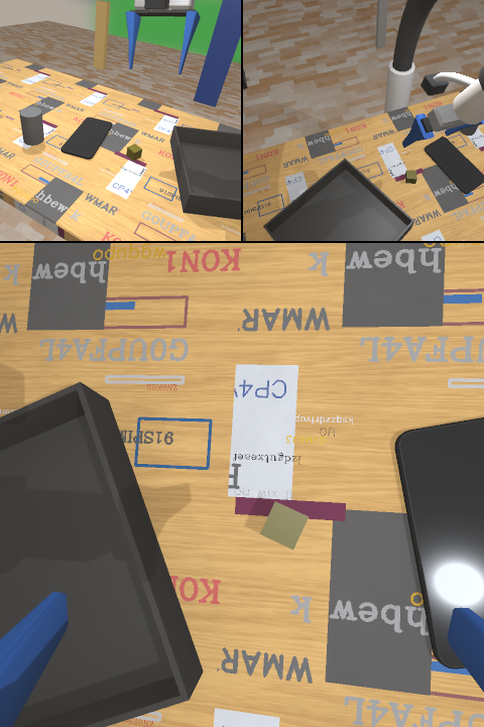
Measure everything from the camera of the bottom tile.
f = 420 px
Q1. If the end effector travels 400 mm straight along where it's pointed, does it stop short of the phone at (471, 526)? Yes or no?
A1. No

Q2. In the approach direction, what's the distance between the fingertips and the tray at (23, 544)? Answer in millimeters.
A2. 209 mm

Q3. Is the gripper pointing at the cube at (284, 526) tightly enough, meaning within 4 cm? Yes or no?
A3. No

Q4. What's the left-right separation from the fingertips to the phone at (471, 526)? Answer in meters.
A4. 0.154 m right

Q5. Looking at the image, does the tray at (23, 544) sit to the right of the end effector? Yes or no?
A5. No

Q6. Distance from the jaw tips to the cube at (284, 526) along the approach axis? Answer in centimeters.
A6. 16.9 cm

